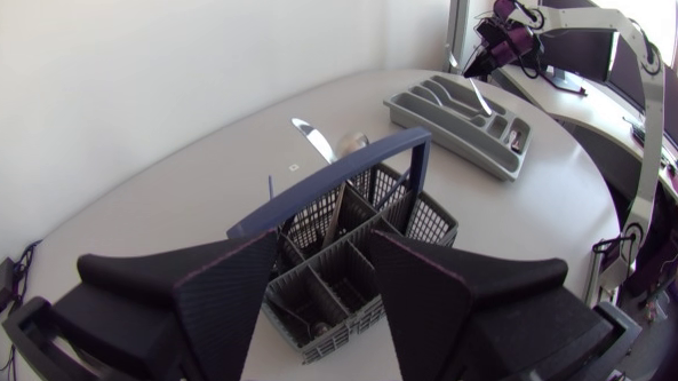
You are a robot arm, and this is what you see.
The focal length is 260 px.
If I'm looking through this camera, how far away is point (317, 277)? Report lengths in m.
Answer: It's roughly 0.25 m from the lens.
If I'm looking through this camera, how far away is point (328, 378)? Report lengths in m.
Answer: It's roughly 0.26 m from the lens.
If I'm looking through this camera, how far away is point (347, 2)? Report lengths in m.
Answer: It's roughly 0.67 m from the lens.
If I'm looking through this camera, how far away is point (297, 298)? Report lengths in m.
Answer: It's roughly 0.28 m from the lens.
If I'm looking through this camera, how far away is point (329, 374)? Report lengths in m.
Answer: It's roughly 0.26 m from the lens.
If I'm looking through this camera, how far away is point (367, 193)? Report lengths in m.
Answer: It's roughly 0.38 m from the lens.
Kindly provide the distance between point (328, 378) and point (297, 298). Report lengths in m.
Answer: The distance is about 0.12 m.
